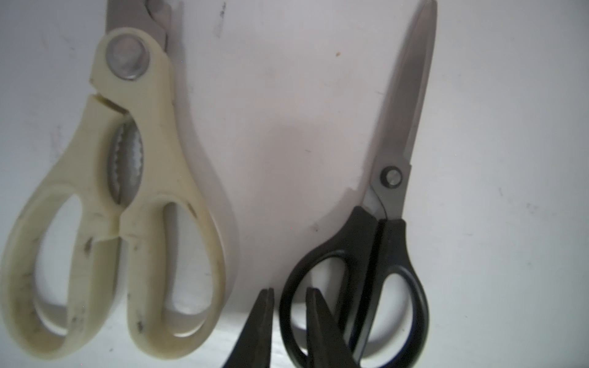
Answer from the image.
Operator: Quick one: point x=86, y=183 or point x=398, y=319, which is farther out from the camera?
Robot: point x=398, y=319
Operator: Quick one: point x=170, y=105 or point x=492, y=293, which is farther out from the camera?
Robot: point x=492, y=293
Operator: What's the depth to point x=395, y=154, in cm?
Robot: 9.5 centimetres
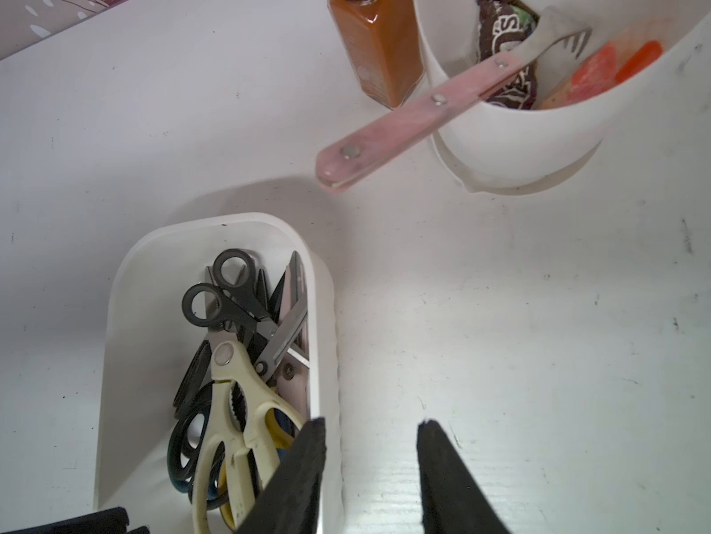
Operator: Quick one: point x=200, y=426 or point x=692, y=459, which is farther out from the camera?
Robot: point x=200, y=426
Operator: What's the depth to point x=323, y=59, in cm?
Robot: 27.7 centimetres
